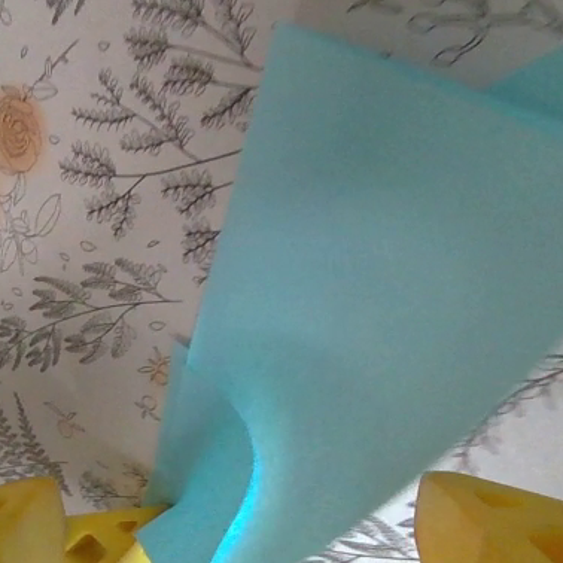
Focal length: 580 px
how wide the paper is?
0.087 meters
Compute the depth of the paper in camera coordinates.
0.140 meters
